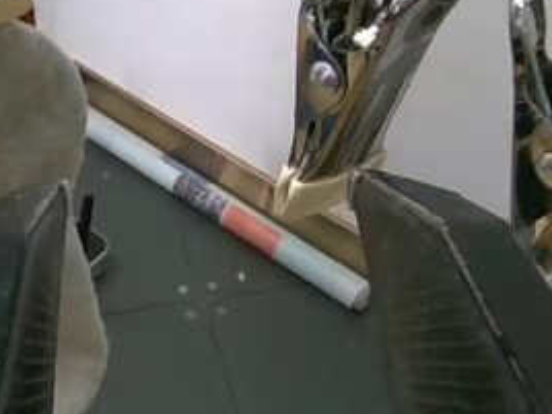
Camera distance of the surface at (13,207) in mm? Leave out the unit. 89
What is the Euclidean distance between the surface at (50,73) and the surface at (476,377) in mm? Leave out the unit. 168
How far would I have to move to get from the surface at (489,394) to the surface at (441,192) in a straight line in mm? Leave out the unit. 30
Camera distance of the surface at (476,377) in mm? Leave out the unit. 74
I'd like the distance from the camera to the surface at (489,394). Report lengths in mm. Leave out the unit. 72
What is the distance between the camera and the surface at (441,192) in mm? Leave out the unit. 96
